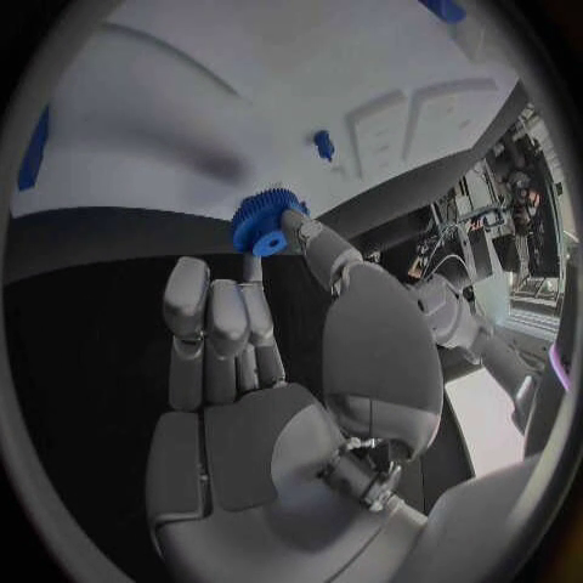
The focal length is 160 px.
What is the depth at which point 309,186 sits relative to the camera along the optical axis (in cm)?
18.9

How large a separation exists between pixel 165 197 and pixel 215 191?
47mm

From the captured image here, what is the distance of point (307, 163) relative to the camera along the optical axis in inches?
5.74

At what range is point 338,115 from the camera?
0.316 feet

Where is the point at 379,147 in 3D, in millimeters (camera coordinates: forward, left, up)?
(130, -97, 120)

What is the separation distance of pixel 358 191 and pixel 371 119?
0.154 meters

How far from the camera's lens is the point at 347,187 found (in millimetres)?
218

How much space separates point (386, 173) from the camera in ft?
0.629

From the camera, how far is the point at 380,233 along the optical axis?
1.234 meters

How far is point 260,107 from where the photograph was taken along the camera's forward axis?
0.255 feet

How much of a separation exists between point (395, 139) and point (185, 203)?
217 mm

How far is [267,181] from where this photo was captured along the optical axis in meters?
0.155

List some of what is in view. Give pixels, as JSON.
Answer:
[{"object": "gear", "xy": [261, 226]}, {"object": "board", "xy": [182, 97]}]

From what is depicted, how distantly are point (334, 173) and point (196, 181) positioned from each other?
0.497 ft

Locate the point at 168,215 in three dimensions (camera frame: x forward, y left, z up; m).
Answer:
(0.151, 0.135, 0.068)

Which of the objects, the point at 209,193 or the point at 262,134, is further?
the point at 209,193

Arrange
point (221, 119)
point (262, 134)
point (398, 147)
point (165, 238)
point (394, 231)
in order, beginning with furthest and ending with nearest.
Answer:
point (394, 231), point (165, 238), point (398, 147), point (262, 134), point (221, 119)

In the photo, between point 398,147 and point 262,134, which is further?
point 398,147
